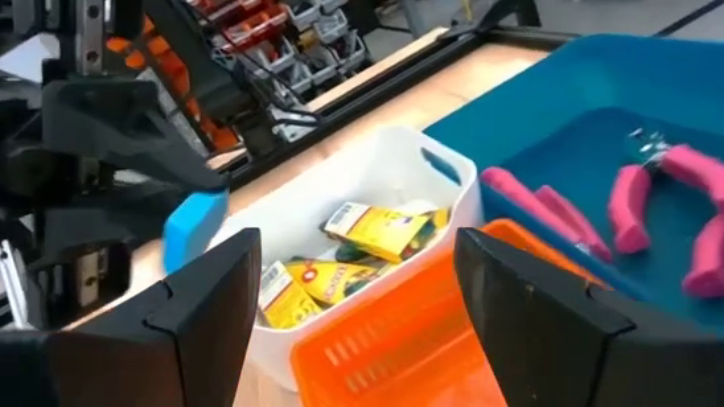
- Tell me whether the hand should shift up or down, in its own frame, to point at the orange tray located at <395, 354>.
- down
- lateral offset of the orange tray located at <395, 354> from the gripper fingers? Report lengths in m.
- right: 0.038 m
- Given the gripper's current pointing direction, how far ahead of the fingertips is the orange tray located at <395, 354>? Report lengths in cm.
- 10.7 cm
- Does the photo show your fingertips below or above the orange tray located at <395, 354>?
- above
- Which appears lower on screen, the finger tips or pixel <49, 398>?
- pixel <49, 398>
